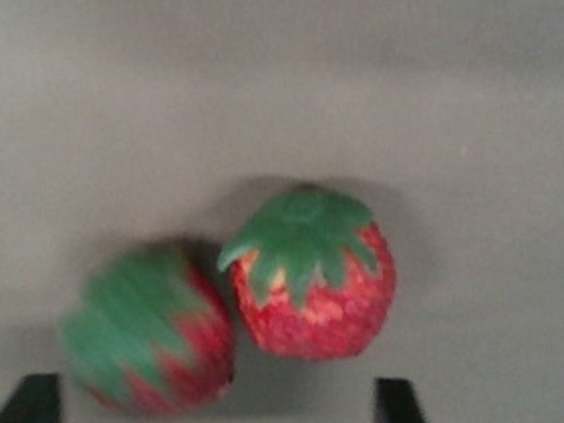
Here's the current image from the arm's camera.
(1) How wide is the strawberry at (313,268) from the gripper's point of view?
Solution: 3.0 cm wide.
